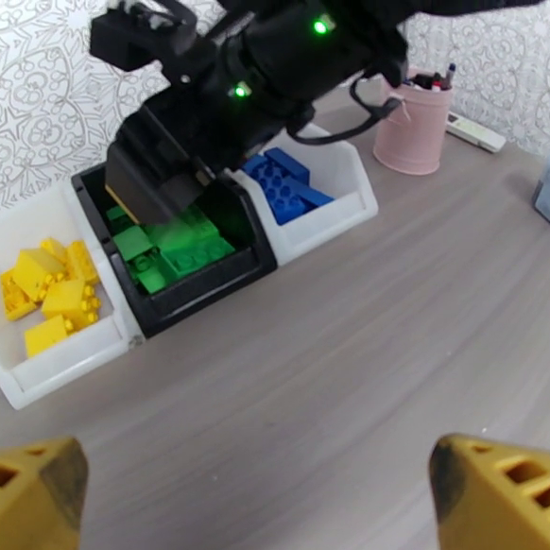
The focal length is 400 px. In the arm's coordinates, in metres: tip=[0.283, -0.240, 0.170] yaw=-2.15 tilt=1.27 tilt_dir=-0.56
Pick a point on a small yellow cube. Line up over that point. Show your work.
Small yellow cube: pixel (51, 332)
Where the gripper would land: (265, 536)
Gap right in the picture: about -0.165 m
Gap up in the picture: about 0.138 m
Picture right, in the arm's axes = (cos(yaw), sin(yaw)) = (cos(-2.15), sin(-2.15)) = (-0.547, -0.837)
Picture up, in the arm's axes = (-sin(yaw), cos(yaw)) = (0.837, -0.547)
Move = gap right * picture right + gap up * picture up = -0.165 * (-0.547, -0.837) + 0.138 * (0.837, -0.547) = (0.206, 0.063) m
Goal = tip + move = (0.283, -0.240) + (0.206, 0.063) = (0.489, -0.177) m
Distance to move = sqrt(0.206^2 + 0.063^2) = 0.215 m
Lined up before the move (within 0.02 m)? 0.215 >= 0.02, so no
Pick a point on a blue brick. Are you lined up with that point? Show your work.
Blue brick: pixel (293, 168)
Where the gripper would land: (265, 536)
Gap right in the picture: about 0.039 m
Gap up in the picture: about 0.336 m
Picture right, in the arm's axes = (cos(yaw), sin(yaw)) = (cos(-2.15), sin(-2.15)) = (-0.547, -0.837)
Picture up, in the arm's axes = (-sin(yaw), cos(yaw)) = (0.837, -0.547)
Move = gap right * picture right + gap up * picture up = 0.039 * (-0.547, -0.837) + 0.336 * (0.837, -0.547) = (0.260, -0.216) m
Goal = tip + move = (0.283, -0.240) + (0.260, -0.216) = (0.543, -0.456) m
Distance to move = sqrt(0.260^2 + (-0.216)^2) = 0.338 m
Lined up (within 0.02 m)? 0.338 >= 0.02, so no
